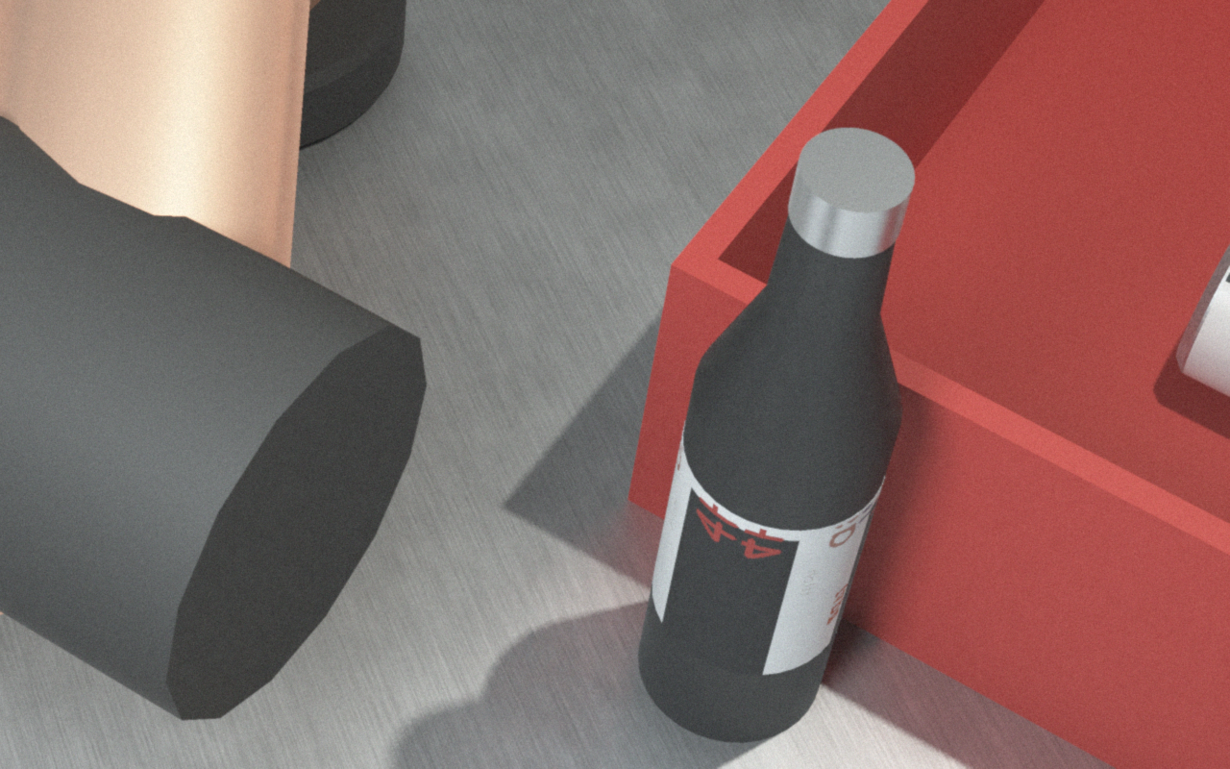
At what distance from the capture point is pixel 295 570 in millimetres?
619

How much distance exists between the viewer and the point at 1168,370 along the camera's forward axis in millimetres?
931

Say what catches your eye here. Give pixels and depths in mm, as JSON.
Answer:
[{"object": "bottle", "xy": [782, 458], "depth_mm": 706}]

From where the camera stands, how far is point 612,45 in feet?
3.319

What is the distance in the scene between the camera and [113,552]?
0.567 metres

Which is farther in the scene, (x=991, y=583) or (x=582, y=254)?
(x=582, y=254)

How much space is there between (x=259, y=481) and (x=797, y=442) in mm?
184

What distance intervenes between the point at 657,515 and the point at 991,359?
144 millimetres

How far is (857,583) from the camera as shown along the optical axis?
2.735ft

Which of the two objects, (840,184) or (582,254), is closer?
(840,184)

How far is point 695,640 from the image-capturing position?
2.561 ft

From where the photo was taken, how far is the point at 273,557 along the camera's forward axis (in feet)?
1.972

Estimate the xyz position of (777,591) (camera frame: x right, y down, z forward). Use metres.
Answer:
(0.048, 0.060, 0.750)

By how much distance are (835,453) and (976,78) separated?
1.110 ft

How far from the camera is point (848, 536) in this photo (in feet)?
2.429

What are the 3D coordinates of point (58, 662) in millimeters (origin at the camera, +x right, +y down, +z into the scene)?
(-175, 87, 807)

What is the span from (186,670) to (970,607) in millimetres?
307

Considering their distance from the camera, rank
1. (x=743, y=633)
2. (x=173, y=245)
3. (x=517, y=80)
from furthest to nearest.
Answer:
(x=517, y=80)
(x=743, y=633)
(x=173, y=245)
